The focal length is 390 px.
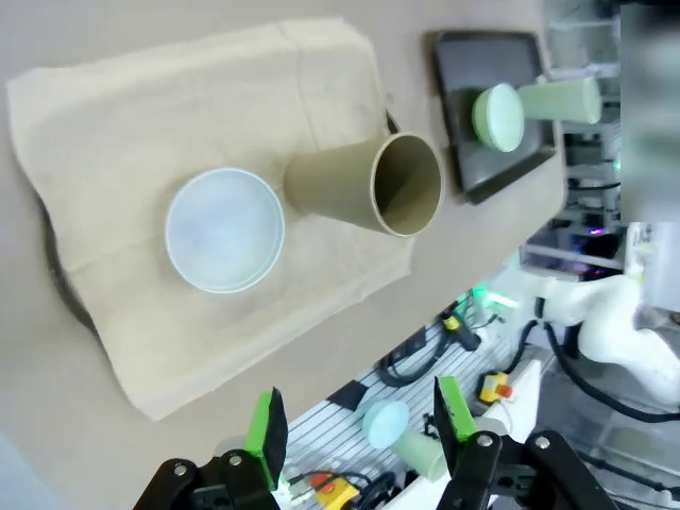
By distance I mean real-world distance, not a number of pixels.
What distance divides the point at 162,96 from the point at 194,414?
358mm

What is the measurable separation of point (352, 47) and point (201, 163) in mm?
245

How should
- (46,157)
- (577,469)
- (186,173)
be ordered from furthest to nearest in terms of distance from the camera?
(186,173), (46,157), (577,469)

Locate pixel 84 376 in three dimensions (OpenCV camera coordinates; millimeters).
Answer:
(-253, 115, 321)

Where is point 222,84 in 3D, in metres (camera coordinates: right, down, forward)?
(-0.112, -0.179, 0.348)

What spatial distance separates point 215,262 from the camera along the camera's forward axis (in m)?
0.369

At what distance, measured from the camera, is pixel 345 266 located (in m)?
0.490

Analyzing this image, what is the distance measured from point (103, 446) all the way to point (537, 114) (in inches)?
32.51

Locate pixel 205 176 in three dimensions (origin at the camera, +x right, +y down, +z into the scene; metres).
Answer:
(-0.123, -0.082, 0.348)

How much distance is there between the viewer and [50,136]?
0.247 metres

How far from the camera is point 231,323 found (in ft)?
1.363

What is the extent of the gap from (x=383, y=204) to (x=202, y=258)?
0.601 feet

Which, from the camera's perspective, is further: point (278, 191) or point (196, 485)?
point (278, 191)

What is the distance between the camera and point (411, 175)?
0.339 m

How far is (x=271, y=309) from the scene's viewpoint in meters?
0.449

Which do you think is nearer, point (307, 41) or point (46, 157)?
point (46, 157)

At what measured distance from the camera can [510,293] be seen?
37.05 inches

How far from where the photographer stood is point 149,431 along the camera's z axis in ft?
1.263

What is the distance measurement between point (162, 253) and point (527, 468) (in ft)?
1.137

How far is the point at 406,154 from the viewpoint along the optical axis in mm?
327

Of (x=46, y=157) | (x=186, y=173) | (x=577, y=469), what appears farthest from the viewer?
(x=186, y=173)

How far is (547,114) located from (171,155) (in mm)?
604

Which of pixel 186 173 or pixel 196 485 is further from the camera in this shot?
pixel 186 173
